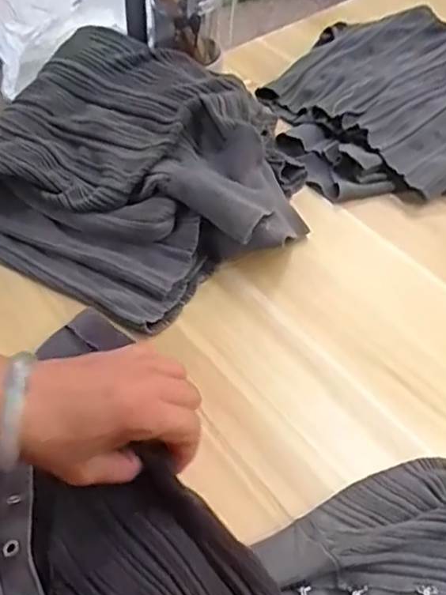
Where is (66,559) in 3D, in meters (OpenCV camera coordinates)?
(-0.093, 0.156, 0.351)

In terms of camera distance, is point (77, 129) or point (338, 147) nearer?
point (77, 129)

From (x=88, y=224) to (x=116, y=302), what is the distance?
0.083 m

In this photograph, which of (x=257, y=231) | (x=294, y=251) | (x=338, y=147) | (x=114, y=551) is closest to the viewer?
(x=114, y=551)

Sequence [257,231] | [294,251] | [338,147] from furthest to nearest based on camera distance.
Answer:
[338,147], [294,251], [257,231]

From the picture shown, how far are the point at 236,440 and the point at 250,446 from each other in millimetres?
12

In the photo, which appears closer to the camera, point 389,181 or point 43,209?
point 43,209

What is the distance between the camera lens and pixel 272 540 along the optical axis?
38.9 centimetres

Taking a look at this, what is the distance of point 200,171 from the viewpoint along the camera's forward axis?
520 mm

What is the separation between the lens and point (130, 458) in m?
0.370

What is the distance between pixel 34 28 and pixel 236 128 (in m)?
1.835

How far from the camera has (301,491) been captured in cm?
43.7

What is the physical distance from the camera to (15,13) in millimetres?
2082

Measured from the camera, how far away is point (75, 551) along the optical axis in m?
0.353

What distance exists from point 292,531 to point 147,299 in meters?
0.216

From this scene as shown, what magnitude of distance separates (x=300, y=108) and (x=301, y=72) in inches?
2.11

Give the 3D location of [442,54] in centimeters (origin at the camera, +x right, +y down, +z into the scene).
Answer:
(24.9, -27.8, 74.3)

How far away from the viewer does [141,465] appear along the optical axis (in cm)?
37.3

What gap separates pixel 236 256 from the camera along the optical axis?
557 millimetres

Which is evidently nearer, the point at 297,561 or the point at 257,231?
the point at 297,561

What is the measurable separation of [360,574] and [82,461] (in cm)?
18.6

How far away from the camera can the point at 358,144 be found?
0.635m

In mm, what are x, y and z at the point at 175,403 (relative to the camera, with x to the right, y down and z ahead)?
(-29, 63, 359)
